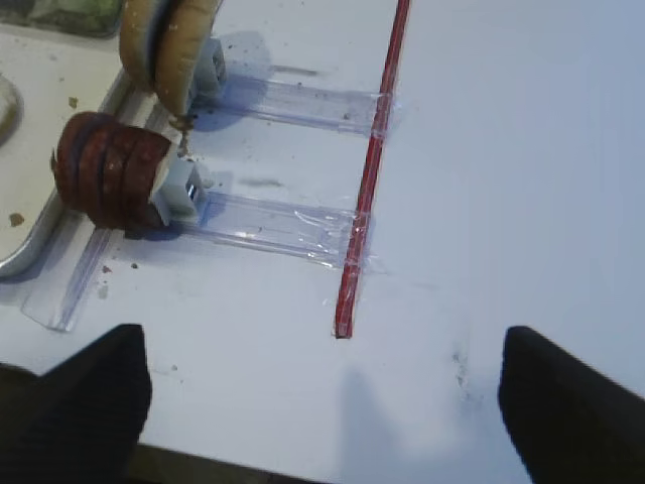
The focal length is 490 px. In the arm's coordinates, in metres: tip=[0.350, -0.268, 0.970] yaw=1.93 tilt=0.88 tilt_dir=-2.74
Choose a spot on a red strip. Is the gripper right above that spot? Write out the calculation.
Red strip: at (344, 328)
Spot straight below the gripper: (338, 437)
Error right in the image ≈ 0.004 m
Error up in the image ≈ 0.062 m
Image right, in the arm's axes = (cos(yaw), sin(yaw)) = (cos(1.93), sin(1.93)) = (-0.352, 0.936)
Image up, in the arm's axes = (-sin(yaw), cos(yaw)) = (-0.936, -0.352)
Move = error right * image right + error up * image up = 0.004 * (-0.352, 0.936) + 0.062 * (-0.936, -0.352) = (-0.059, -0.018) m
Target = tip + move = (0.350, -0.268) + (-0.059, -0.018) = (0.291, -0.286) m
Distance to move = sqrt((-0.059)^2 + (-0.018)^2) = 0.062 m
Lined up (within 0.02 m)? 0.062 >= 0.02, so no
